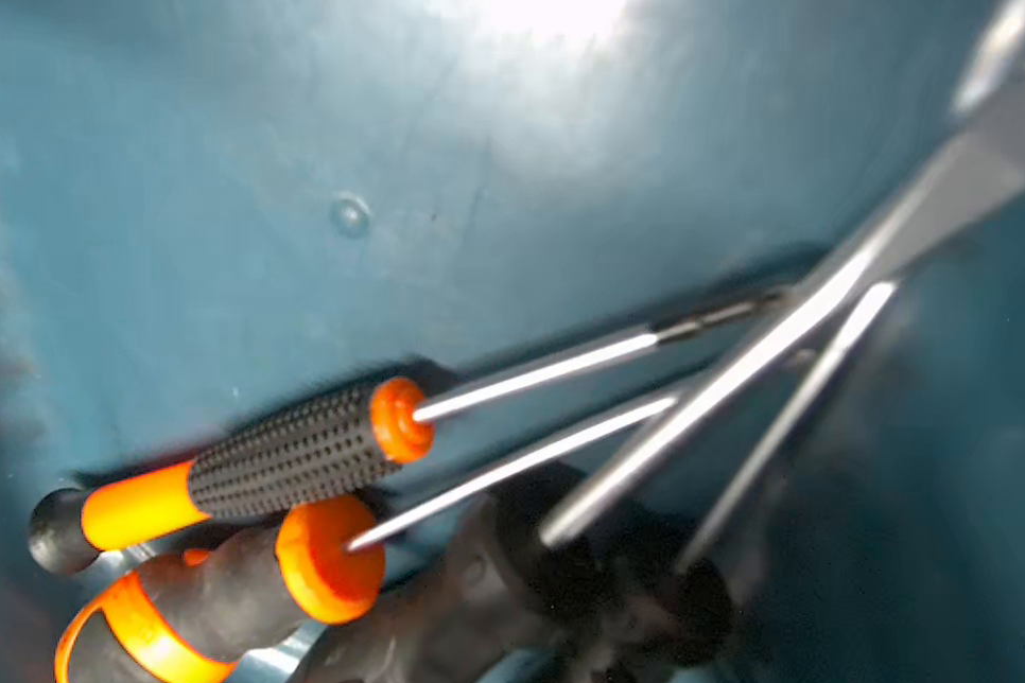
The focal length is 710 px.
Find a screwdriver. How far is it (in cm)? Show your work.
Pixel: (155, 642)
Edge pixels: (191, 551), (242, 655)
Size in pixels = √((242 − 191)² + (655 − 551)²) = 116 px
Actual size ≈ 1.9 cm
Distance = focal length × actual size ÷ size in pixels = 710 × 1.9 ÷ 116 = 11.6 cm
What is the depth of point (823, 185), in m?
0.072
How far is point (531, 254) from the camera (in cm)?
8.6
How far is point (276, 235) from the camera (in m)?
0.095
